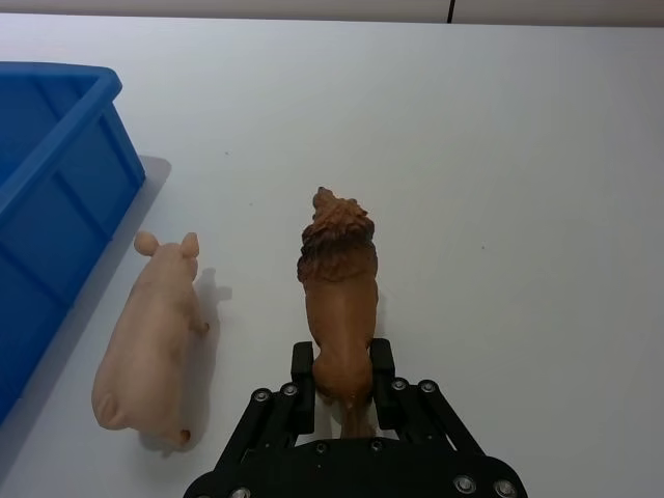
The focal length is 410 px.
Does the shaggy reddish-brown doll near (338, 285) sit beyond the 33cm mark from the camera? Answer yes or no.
no
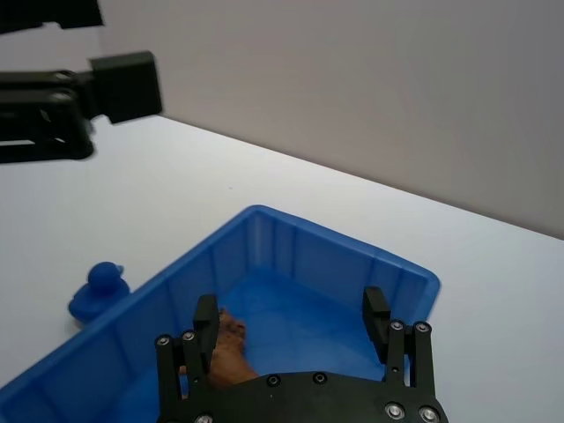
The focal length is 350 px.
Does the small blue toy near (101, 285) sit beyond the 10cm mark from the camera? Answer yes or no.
yes
